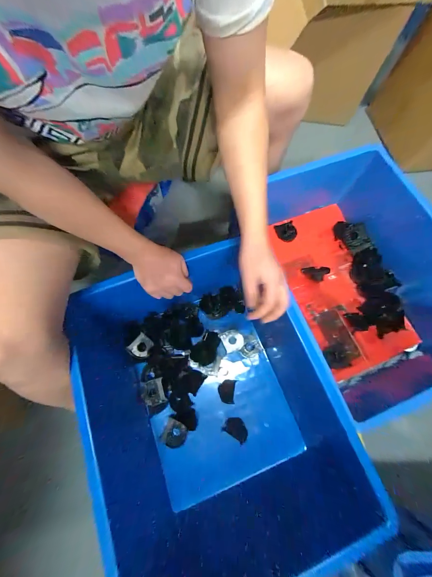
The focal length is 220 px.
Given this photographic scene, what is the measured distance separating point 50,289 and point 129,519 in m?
0.545

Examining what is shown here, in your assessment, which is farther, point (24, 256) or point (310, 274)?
point (310, 274)

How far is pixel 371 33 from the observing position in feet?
2.390

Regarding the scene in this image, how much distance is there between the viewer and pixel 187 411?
24.17 inches

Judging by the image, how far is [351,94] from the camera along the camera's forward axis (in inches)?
32.80

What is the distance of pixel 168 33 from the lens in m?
0.210

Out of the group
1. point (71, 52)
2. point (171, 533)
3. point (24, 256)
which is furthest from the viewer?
point (171, 533)

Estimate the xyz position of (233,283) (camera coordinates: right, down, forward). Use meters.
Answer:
(0.056, -0.015, 0.720)

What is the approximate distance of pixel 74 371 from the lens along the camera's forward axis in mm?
383

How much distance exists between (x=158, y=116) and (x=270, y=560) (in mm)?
967

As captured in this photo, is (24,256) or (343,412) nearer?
(24,256)

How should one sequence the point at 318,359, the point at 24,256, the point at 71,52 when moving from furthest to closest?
the point at 318,359
the point at 24,256
the point at 71,52

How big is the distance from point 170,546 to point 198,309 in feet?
1.821

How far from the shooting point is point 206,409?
24.40 inches

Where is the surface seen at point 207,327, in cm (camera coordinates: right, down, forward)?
(-2.6, 11.9, 69.0)

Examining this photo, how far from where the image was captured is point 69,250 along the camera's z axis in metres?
0.364

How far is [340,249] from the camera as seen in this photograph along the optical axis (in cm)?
68.6

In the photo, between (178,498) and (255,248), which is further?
(178,498)

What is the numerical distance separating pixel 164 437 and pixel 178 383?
131 millimetres

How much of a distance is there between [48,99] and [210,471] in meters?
0.751

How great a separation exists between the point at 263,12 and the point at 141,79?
5.55 inches

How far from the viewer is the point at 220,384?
0.643 m

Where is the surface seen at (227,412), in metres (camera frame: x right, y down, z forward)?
(0.031, 0.342, 0.618)
